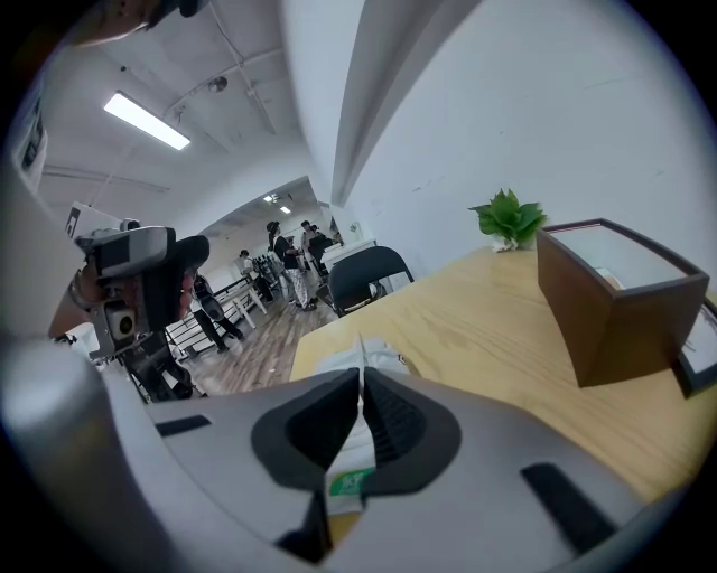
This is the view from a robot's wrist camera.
Point to a small green plant.
<510, 219>

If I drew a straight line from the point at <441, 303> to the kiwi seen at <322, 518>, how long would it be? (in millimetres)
I can't see the kiwi here.

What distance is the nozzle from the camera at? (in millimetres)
I can't spot any nozzle.

